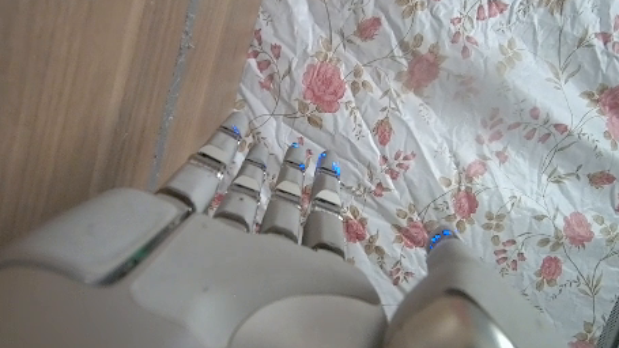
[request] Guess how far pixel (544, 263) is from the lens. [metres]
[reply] 0.591
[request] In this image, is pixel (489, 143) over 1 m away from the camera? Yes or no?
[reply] no
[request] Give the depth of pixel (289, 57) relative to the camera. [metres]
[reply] 0.516
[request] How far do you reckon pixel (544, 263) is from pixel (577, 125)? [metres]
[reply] 0.243
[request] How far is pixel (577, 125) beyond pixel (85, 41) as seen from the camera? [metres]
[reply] 0.399
